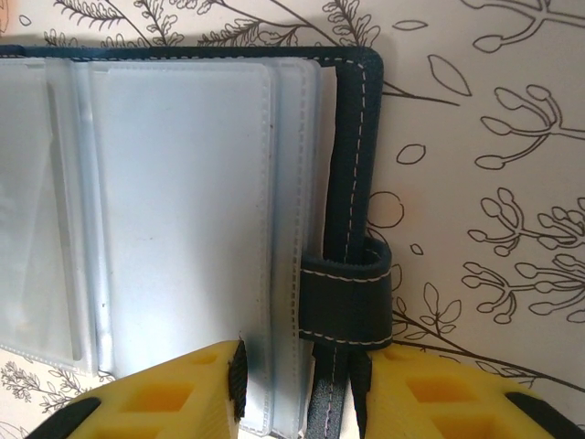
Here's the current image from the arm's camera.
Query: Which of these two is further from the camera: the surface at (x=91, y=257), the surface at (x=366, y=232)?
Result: The surface at (x=91, y=257) is the farther one.
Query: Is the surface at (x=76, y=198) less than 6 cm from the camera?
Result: No.
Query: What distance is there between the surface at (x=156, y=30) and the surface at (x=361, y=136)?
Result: Just about 6.2 cm.
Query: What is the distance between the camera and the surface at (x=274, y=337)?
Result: 8.8 cm or so.
